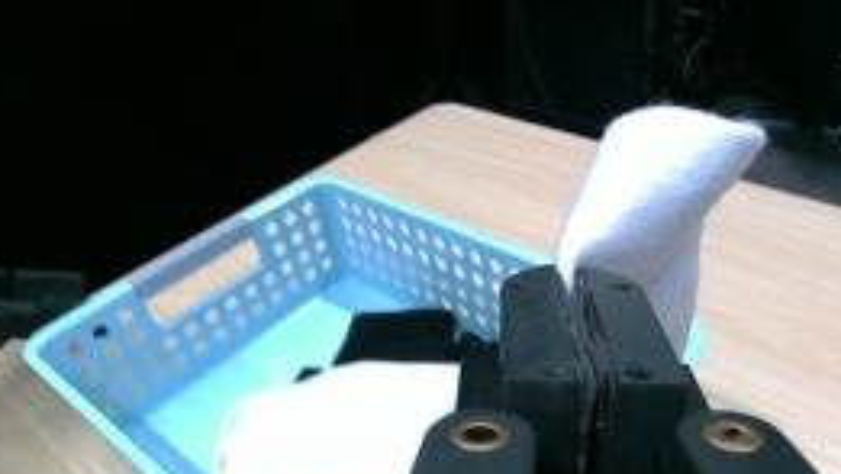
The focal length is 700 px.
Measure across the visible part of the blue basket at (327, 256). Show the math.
Actual span ≈ 21.0 cm
Edge pixels: (111, 444), (431, 215)
Apparent span = √((431 - 111)² + (444 - 215)²) = 393 px
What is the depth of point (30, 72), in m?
1.071
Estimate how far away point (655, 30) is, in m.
1.891
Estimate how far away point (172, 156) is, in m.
1.315
